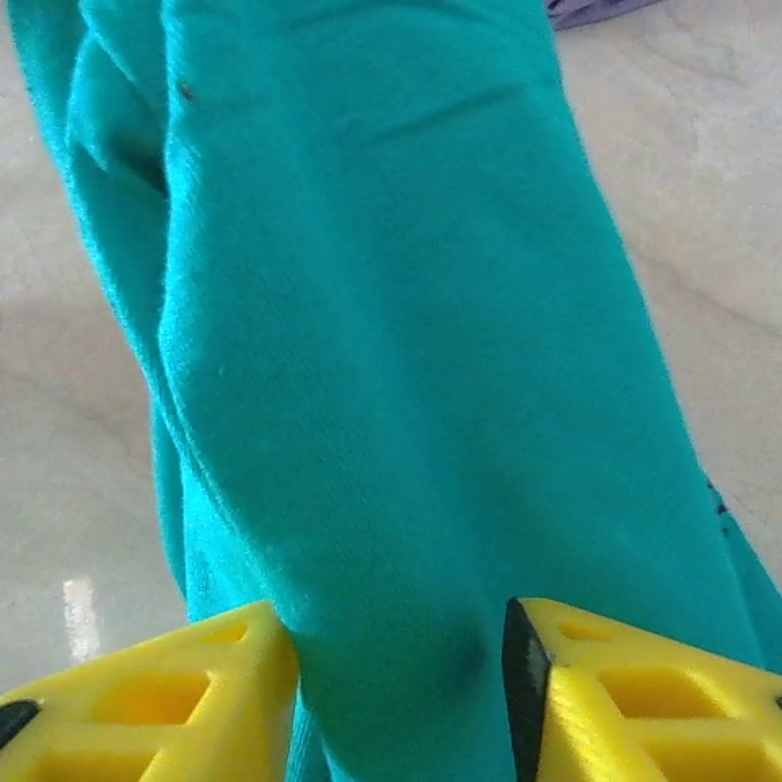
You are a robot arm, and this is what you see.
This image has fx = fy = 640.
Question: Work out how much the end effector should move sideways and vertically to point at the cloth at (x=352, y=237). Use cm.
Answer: left by 0.7 / up by 5.3

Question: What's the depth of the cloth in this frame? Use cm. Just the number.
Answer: 8.8

